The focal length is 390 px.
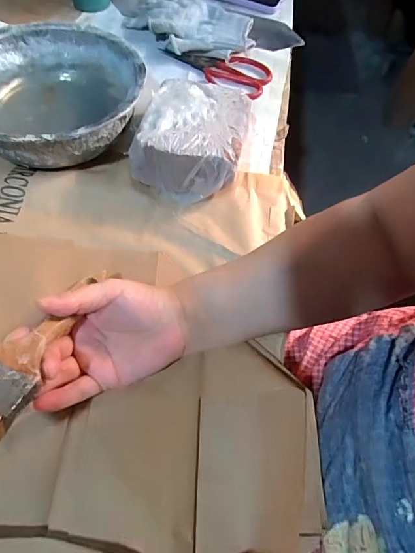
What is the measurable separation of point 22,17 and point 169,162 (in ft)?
1.557

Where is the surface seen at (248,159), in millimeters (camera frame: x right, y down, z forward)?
(52, -150, 487)

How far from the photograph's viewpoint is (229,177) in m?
0.415

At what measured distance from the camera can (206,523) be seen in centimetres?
28.7

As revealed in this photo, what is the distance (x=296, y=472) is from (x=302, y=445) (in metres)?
0.018

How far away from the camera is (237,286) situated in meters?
0.322

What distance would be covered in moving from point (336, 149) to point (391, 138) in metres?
0.225

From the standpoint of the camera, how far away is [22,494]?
28.0 cm

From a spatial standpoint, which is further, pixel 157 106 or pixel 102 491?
pixel 157 106

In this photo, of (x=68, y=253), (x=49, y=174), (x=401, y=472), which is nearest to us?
(x=401, y=472)

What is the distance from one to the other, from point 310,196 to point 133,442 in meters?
1.416

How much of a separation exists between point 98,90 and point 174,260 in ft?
0.884

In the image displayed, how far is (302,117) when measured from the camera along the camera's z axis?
4.975 ft

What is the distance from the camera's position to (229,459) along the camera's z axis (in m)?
0.302

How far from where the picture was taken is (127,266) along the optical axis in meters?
0.385

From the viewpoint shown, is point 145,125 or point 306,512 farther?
point 145,125

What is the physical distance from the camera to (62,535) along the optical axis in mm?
271

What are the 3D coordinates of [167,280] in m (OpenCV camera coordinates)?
(-0.039, 0.003, 0.382)

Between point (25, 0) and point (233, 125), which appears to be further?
point (25, 0)

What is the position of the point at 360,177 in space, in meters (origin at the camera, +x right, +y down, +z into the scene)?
(0.619, -0.403, 1.561)

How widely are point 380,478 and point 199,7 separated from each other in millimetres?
689

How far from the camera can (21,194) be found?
42.1cm

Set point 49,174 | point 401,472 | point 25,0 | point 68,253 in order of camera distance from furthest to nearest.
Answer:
point 25,0 → point 49,174 → point 68,253 → point 401,472
